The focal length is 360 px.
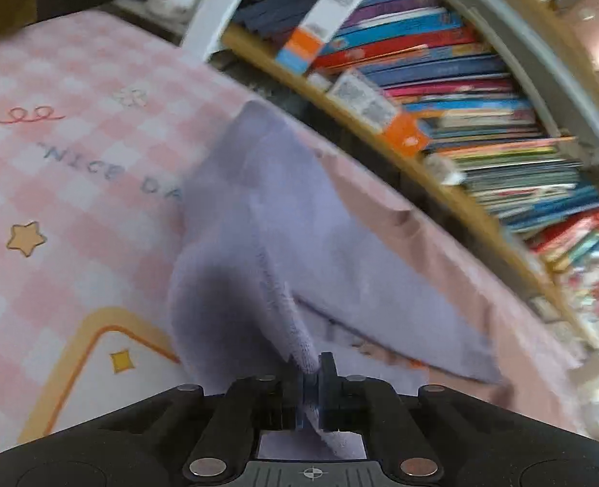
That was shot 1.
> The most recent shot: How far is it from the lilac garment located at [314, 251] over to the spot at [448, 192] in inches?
11.8
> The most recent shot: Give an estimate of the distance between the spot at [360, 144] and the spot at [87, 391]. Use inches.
23.7
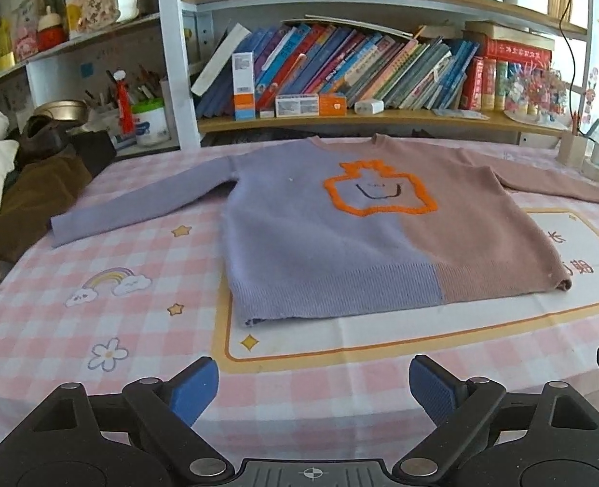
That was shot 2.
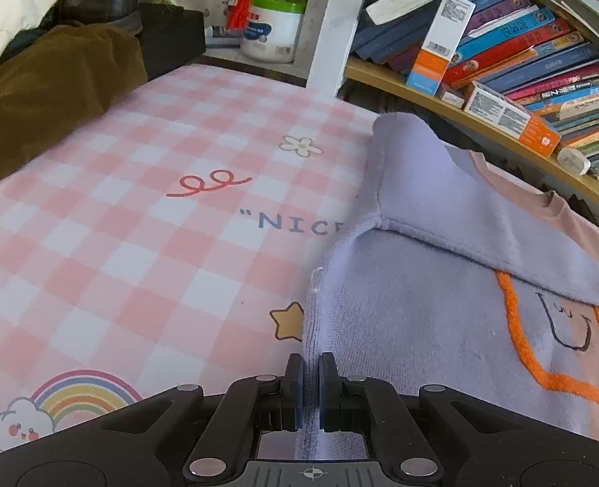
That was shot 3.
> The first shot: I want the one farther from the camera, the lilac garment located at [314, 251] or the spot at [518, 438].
lilac garment located at [314, 251]
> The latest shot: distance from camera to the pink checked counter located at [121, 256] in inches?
7.6
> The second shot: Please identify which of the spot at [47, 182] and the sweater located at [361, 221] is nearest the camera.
sweater located at [361, 221]
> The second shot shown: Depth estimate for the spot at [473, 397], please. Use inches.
3.2
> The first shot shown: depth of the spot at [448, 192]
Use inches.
19.2
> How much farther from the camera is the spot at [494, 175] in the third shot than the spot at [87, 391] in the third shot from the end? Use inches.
8.8
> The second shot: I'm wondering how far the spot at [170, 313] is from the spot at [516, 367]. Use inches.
11.9
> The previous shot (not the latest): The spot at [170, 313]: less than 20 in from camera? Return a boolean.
true
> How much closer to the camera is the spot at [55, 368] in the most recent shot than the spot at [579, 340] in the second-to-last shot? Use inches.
4.3
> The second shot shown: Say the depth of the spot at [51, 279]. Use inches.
14.5
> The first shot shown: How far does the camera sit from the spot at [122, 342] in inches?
6.8
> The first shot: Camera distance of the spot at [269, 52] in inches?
17.5
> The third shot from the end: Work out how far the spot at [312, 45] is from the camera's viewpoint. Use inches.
16.2
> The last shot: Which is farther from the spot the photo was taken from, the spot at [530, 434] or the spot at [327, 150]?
spot at [327, 150]
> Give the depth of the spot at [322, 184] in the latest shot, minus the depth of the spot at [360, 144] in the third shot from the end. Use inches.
-14.3
